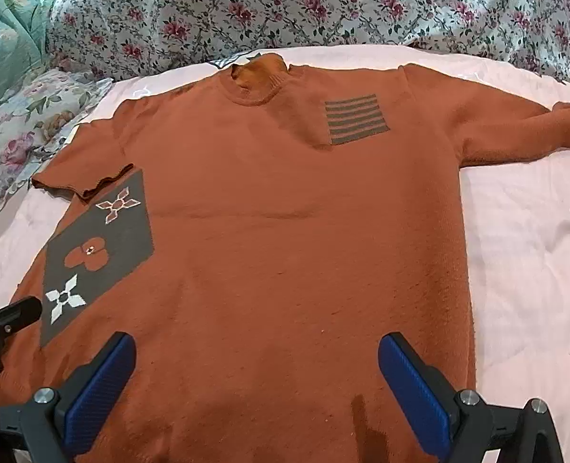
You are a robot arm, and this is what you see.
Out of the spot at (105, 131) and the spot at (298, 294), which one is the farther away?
the spot at (105, 131)
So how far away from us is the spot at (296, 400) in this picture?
14 centimeters
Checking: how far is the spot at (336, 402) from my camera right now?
14 centimeters
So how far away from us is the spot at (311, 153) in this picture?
29 centimeters
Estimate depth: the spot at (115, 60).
50 centimeters
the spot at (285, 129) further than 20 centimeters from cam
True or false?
true
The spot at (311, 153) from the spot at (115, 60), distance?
56 centimeters
